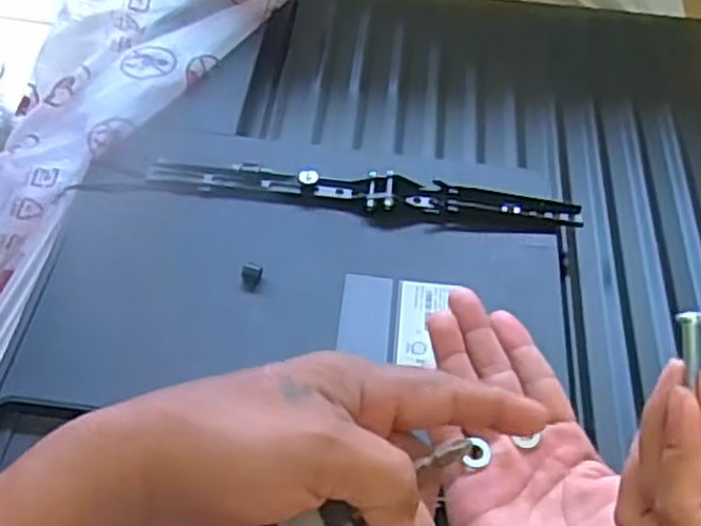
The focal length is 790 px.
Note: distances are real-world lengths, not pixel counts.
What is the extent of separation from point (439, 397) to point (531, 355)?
0.130m

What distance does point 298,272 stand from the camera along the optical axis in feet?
2.309

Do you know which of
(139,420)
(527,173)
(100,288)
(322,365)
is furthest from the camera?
(527,173)

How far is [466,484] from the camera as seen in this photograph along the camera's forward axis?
383mm

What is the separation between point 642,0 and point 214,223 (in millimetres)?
747

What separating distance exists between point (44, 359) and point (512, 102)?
58.5 centimetres

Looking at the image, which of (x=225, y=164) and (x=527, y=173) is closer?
(x=225, y=164)

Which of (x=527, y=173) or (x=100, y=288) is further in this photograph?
(x=527, y=173)

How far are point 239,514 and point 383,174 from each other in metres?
0.530

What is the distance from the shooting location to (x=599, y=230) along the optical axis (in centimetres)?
80.3

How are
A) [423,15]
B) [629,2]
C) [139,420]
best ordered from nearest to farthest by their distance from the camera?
[139,420], [423,15], [629,2]

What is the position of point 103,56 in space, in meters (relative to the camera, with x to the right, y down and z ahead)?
(-0.261, -0.218, 0.837)

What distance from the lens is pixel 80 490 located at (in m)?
0.249

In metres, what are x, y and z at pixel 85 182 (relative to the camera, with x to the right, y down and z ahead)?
(-0.246, -0.075, 0.737)

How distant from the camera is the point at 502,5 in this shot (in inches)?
40.67

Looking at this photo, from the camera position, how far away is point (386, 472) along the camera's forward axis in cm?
26.6

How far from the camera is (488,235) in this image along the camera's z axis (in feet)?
2.447

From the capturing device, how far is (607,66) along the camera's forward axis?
97.6 cm

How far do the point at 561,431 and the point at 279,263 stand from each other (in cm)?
35.8

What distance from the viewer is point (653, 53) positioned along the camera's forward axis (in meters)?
1.008

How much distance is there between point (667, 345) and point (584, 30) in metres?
0.487

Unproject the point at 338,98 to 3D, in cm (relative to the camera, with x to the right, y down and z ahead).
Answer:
(-1.3, -18.8, 90.1)

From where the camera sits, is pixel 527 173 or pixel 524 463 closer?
pixel 524 463
